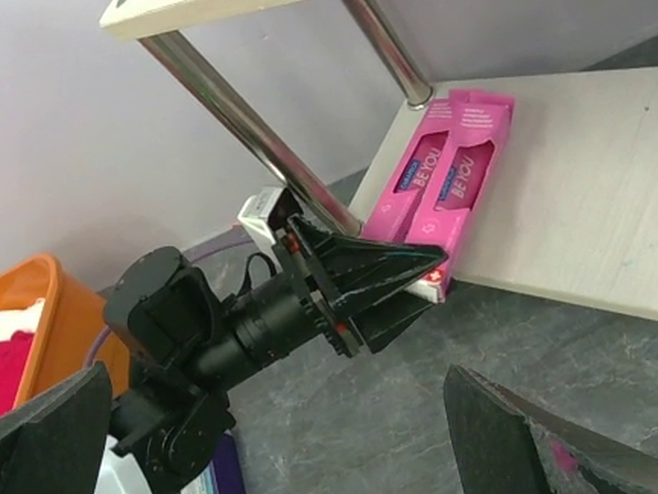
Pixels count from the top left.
Q1. Sorting detections by x ascending, would the pink carton located at (480, 116) come after or before an object sitting exactly at the image centre?
A1. after

Q2. After a vertical flip of this frame, where would the pink carton located at (480, 116) appear: left or right?
A2. right

